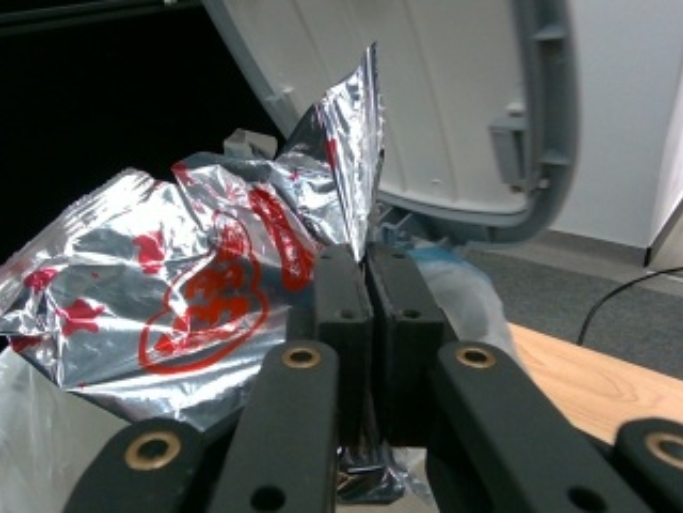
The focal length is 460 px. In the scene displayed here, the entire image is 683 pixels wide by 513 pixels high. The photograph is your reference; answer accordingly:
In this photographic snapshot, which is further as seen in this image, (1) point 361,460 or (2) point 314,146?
(2) point 314,146

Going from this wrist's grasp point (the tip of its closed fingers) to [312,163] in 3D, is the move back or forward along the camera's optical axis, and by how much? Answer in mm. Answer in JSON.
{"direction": "forward", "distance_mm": 27}

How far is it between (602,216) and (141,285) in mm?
1801

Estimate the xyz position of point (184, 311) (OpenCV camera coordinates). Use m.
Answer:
(-0.041, 0.014, 0.119)

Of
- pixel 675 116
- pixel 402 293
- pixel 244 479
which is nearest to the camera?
pixel 244 479

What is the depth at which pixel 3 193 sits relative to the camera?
2.831ft

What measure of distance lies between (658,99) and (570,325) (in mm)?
709

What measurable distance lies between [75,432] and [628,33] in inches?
64.92

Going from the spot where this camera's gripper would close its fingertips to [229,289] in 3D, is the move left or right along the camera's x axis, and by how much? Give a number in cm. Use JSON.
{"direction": "left", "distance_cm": 3.4}

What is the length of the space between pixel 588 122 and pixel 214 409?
1717 mm

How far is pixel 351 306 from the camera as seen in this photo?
82 mm

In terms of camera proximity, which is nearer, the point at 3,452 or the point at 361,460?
the point at 361,460

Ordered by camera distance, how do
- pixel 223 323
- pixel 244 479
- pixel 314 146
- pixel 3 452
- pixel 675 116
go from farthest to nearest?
1. pixel 675 116
2. pixel 3 452
3. pixel 314 146
4. pixel 223 323
5. pixel 244 479

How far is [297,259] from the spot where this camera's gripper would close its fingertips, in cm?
2.0

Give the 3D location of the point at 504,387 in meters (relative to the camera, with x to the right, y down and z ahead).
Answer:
(0.023, 0.018, 0.066)

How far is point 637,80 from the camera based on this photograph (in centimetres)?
140.1

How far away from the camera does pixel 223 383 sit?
0.339 feet

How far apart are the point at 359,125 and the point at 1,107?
3.212ft

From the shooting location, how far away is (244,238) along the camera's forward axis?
5.04 inches

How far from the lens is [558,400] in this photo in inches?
17.34

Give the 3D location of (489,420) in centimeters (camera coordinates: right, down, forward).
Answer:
(1.9, 2.1, 6.0)

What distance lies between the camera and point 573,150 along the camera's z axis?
14.5 cm

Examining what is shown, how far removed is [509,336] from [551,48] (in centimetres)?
10.5

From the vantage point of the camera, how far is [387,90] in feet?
0.659

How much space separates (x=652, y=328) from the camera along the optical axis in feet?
4.469

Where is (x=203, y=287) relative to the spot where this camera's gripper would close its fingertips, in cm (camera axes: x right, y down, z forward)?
(-4.0, 0.0, 1.0)

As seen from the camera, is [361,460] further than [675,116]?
No
